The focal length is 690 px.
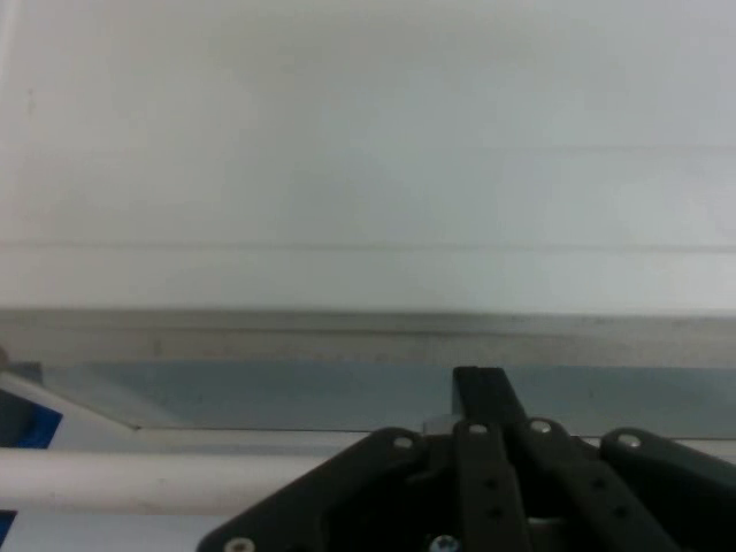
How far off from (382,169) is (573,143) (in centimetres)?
6.4

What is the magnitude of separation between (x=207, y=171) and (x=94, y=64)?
0.189 ft

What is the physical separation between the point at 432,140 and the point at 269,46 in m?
0.07

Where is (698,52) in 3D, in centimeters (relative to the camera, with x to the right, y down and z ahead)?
(11.3, -7.7, 24.2)

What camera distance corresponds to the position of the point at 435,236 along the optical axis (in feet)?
0.73

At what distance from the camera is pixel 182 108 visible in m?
0.24

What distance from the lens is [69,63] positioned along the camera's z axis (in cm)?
24.1

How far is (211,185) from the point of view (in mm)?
227

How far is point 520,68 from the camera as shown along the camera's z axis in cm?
24.0

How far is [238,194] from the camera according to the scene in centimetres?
22.6

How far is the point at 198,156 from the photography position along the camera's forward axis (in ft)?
0.76

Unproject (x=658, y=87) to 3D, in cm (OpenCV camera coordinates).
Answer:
(9.8, -6.3, 23.7)

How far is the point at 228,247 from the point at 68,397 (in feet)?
0.59

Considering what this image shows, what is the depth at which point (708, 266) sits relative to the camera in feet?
0.71

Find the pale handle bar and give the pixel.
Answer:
(115, 477)
